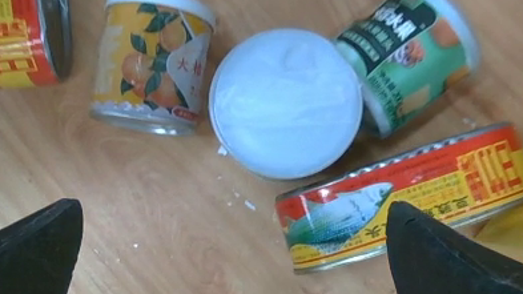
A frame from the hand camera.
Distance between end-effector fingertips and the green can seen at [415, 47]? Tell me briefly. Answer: Roughly 6.9 inches.
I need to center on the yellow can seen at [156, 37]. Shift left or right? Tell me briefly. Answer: Left for the yellow can seen at [156, 37].
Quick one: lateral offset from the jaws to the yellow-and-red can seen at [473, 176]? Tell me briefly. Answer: Something like 4.7 inches right.
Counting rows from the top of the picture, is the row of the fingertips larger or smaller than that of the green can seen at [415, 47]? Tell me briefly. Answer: The row number is larger for the fingertips.
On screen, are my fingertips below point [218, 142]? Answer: Yes.
